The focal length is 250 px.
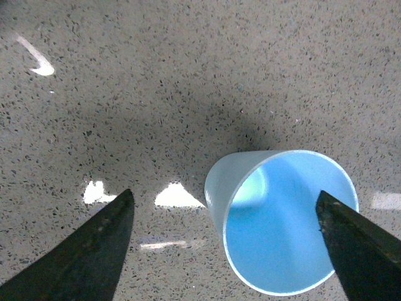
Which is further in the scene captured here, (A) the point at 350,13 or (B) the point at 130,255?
(A) the point at 350,13

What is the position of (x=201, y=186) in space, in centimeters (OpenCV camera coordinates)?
(0.1, 2.6, 20.3)

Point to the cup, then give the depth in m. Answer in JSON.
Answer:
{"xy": [282, 232], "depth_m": 0.166}

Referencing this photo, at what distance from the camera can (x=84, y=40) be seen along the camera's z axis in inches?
6.86

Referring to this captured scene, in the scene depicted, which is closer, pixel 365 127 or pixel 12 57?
pixel 12 57

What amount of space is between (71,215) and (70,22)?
0.446ft

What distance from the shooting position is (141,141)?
18.9 cm

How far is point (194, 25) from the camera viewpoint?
19.2cm

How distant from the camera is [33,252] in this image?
0.579 feet

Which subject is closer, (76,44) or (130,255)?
(76,44)

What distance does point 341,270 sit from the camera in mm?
86

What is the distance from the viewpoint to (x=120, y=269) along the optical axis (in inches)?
3.61

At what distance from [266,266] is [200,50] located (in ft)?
0.517

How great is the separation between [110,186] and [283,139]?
146 mm

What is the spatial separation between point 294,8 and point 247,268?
0.209 metres

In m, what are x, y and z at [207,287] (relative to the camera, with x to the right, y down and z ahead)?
(0.006, 0.114, 0.211)

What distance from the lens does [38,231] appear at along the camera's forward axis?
0.578ft

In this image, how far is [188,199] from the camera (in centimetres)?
20.1
